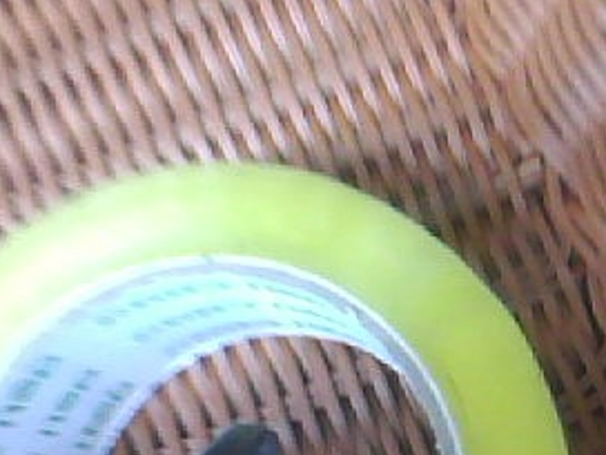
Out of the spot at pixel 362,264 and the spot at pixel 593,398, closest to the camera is the spot at pixel 362,264.
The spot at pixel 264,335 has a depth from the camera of 22 cm.
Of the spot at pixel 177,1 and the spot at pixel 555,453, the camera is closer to the spot at pixel 555,453.
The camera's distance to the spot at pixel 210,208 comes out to 17 cm.
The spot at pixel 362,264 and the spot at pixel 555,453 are 4 cm apart.
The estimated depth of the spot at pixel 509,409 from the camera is 16 cm.
